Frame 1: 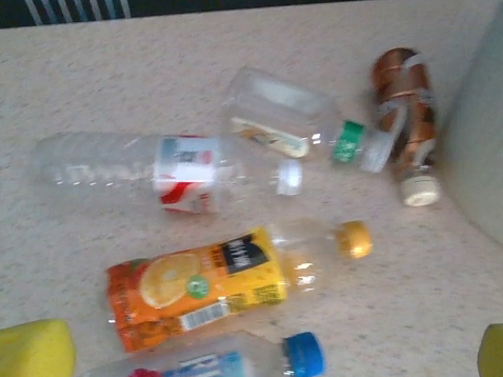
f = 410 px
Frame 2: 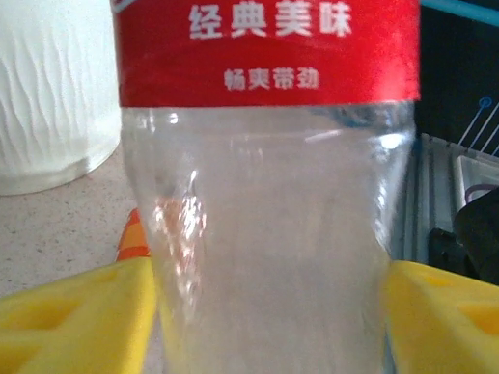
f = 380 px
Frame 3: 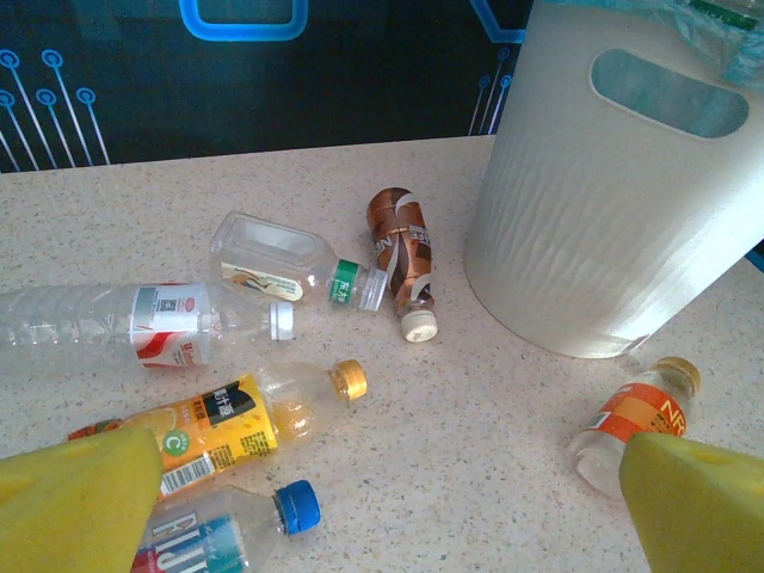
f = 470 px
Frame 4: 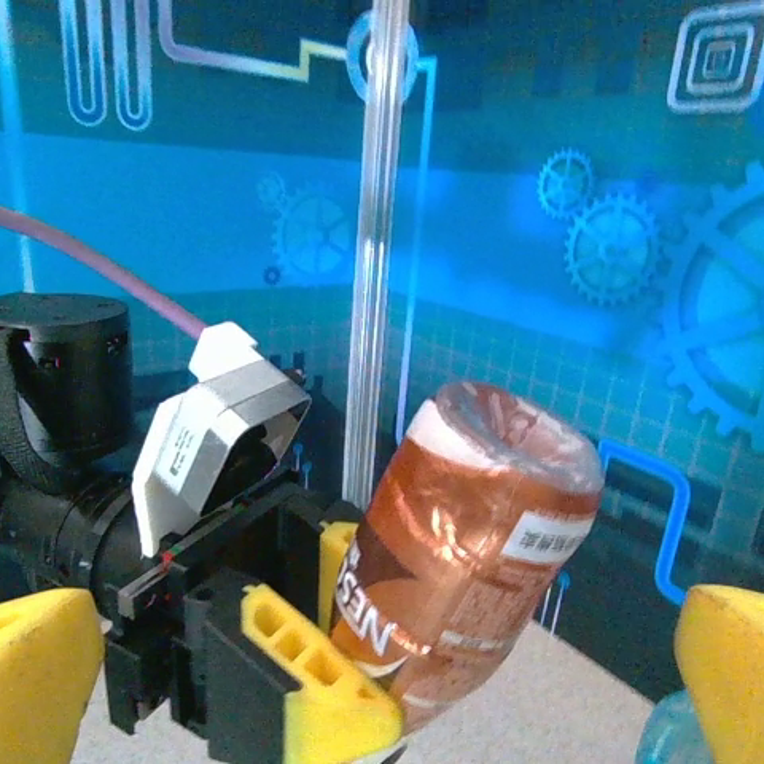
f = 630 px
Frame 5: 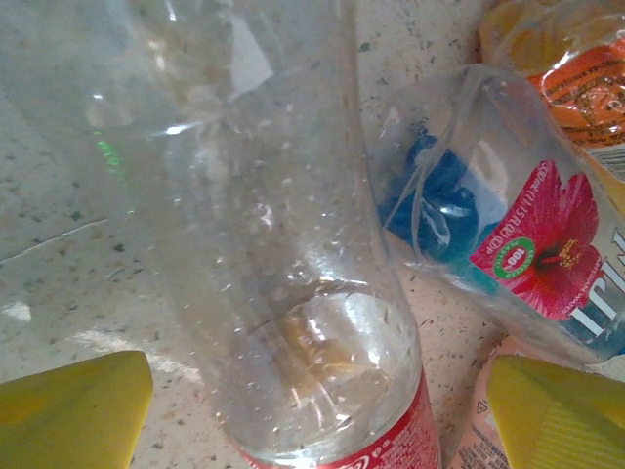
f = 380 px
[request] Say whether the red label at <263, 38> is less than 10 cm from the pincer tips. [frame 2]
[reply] Yes
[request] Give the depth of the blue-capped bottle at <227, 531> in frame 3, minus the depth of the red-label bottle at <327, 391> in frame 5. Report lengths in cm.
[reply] 17.4
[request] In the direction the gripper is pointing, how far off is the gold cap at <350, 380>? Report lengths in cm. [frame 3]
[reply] 21.7
